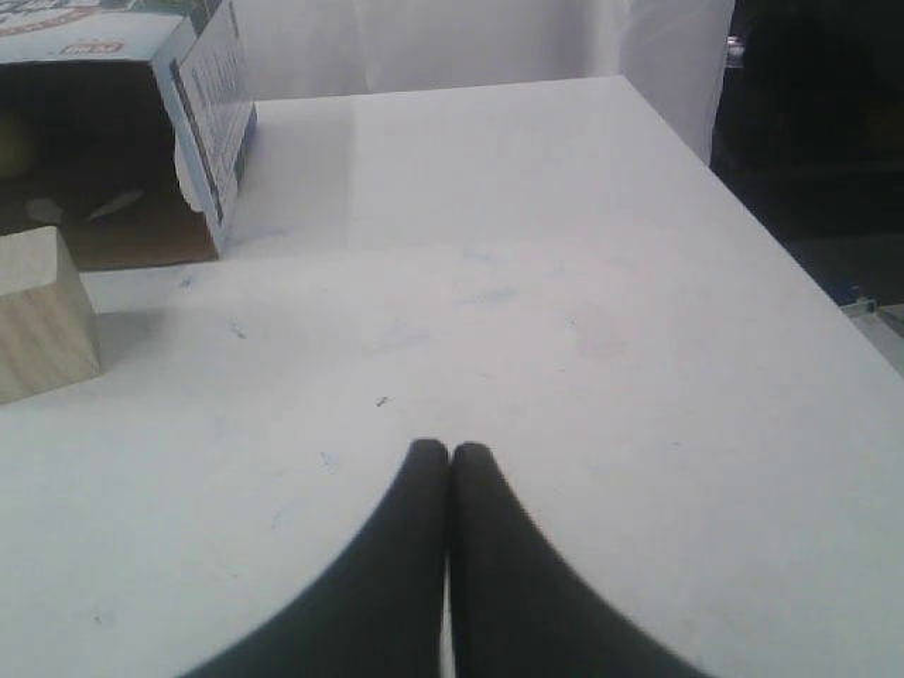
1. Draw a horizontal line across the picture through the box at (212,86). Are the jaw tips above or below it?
In the picture, the jaw tips are below the box at (212,86).
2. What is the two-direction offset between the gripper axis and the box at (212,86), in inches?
To line the gripper up with the box at (212,86) in its own frame, it should move 6.2 inches to the left and 1.9 inches up.
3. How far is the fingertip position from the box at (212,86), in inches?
It's 17.2 inches.
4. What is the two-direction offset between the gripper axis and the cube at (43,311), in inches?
The gripper should go 7.9 inches to the left and 2.0 inches down.
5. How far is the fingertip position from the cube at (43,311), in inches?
It's 12.3 inches.
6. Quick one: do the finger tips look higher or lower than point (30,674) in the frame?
The finger tips are higher in the frame.
